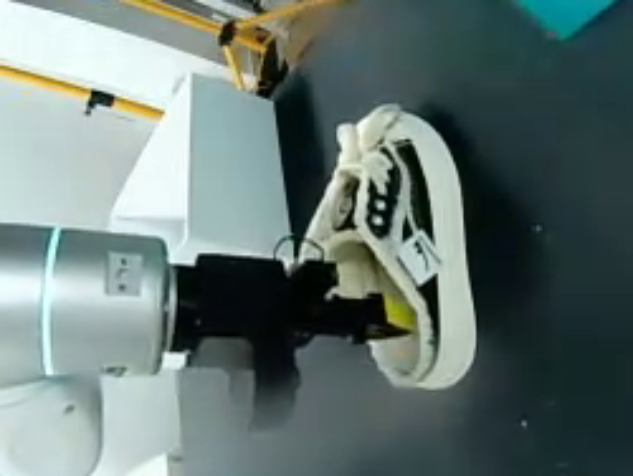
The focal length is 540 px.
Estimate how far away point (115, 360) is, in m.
0.309
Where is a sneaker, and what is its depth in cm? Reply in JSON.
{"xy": [386, 224], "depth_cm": 39.7}
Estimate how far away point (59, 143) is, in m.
1.777
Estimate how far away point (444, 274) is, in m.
0.409
